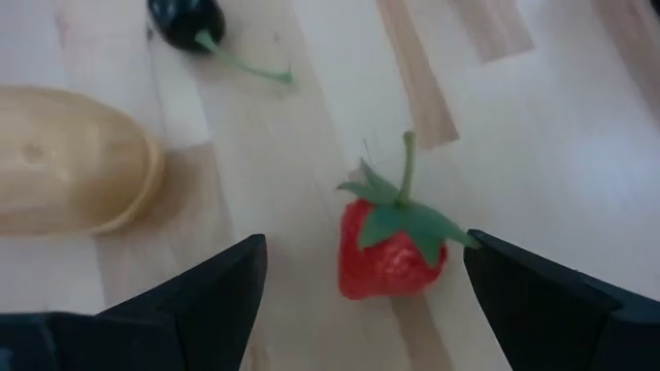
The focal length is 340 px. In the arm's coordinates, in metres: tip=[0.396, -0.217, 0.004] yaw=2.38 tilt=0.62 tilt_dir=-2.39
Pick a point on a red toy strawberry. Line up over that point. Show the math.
Red toy strawberry: pixel (397, 232)
Going straight down, the gripper lands at: (364, 247)
Error right in the picture ~ 0.006 m
Error up in the picture ~ 0.001 m
Picture right, in the arm's axes = (cos(yaw), sin(yaw)) = (cos(2.38), sin(2.38)) = (-0.724, 0.690)
Picture up, in the arm's axes = (-sin(yaw), cos(yaw)) = (-0.690, -0.724)
Move = error right * picture right + error up * picture up = 0.006 * (-0.724, 0.690) + 0.001 * (-0.690, -0.724) = (-0.005, 0.003) m
New position = tip + move = (0.396, -0.217) + (-0.005, 0.003) = (0.391, -0.214) m
Length of the move = sqrt((-0.005)**2 + 0.003**2) = 0.006 m
Lined up to begin with (within 0.02 m)? 0.006 < 0.02, so yes
